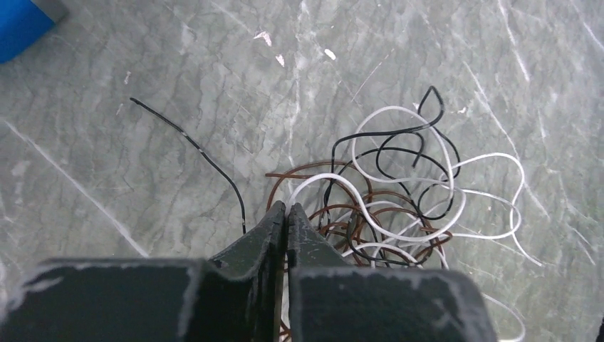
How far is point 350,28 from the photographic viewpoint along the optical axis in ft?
0.637

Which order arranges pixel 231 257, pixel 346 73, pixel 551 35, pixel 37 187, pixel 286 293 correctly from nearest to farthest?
pixel 286 293, pixel 231 257, pixel 37 187, pixel 346 73, pixel 551 35

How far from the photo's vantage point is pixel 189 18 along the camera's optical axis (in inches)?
6.73

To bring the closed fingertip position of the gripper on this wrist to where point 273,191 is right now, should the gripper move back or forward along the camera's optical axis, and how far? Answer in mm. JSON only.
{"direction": "forward", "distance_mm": 27}

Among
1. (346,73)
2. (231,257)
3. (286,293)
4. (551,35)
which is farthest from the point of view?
(551,35)

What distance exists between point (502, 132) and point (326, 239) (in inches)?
5.94

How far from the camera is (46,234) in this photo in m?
0.150

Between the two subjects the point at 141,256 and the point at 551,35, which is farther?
the point at 551,35

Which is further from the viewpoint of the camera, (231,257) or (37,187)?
(37,187)

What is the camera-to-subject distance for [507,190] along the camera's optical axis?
0.217 metres

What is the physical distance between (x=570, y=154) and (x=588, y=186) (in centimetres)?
3.0

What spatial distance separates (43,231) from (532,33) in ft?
1.116

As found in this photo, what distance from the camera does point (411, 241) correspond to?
0.184 m

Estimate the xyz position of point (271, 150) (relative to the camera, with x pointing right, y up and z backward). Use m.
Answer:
(-0.017, 0.013, -0.178)

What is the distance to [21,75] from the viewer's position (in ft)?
0.493

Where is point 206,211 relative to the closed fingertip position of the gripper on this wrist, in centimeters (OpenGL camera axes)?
(-4.6, -0.4, -1.9)

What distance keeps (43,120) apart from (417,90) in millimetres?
215

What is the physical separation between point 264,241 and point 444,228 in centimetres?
14.5

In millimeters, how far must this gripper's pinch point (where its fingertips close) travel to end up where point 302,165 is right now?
40

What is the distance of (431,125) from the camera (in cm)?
20.5

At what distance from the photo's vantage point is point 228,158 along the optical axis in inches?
6.78

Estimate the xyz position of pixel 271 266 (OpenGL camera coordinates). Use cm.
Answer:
(-0.8, -2.4, -8.0)

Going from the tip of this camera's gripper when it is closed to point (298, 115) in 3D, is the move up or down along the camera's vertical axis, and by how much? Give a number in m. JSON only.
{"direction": "up", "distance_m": 0.051}

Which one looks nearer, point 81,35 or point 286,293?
point 286,293

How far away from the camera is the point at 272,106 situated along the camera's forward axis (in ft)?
0.589

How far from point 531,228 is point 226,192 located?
0.711ft

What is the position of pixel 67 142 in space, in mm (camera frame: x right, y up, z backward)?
(-118, 15, -154)
